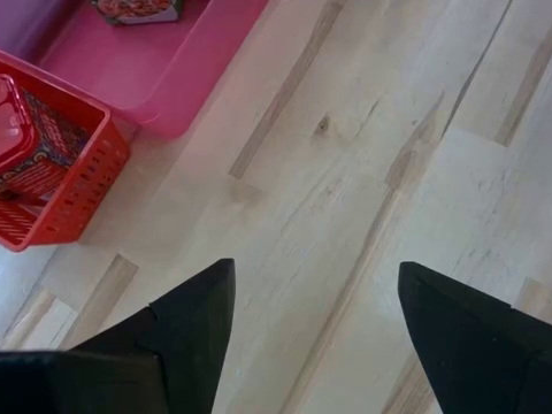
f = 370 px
- the point at (x=304, y=306) camera depth: 257 mm.
- the point at (x=262, y=78) z-depth: 311 mm.
- the point at (x=79, y=66) depth (from camera): 347 mm.
- sensor-to-point at (x=465, y=152) distance: 266 mm.
